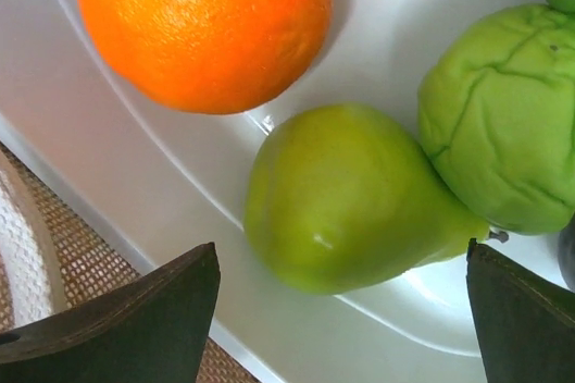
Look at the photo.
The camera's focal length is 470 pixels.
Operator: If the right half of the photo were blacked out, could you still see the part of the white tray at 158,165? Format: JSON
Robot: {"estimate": "yes"}
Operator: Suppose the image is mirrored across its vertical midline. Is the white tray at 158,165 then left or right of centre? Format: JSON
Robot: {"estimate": "right"}
